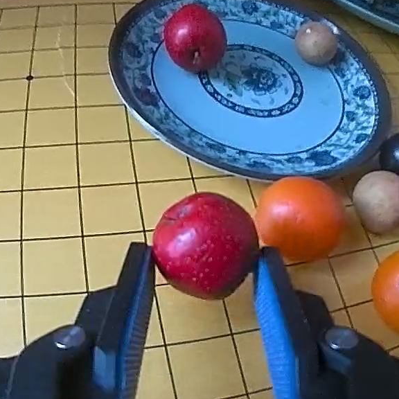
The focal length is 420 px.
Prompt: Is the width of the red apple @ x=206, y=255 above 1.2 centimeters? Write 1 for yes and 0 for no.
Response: 1

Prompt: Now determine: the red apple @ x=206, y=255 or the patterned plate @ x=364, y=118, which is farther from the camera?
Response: the patterned plate

